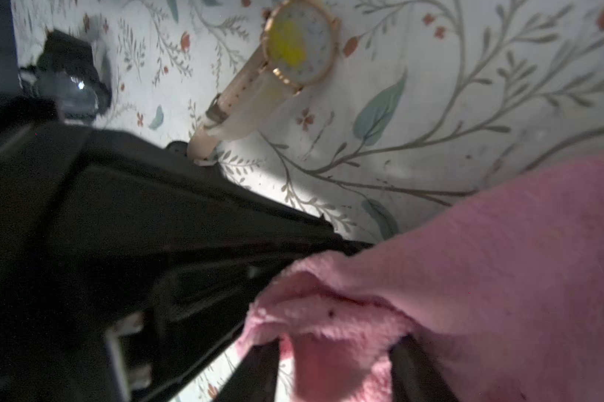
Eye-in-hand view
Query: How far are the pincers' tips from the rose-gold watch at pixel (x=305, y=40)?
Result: The gap is 11.4 centimeters.
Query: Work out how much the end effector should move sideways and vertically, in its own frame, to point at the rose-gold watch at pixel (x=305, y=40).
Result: Shift 1.5 centimeters to the left and 9.5 centimeters up.
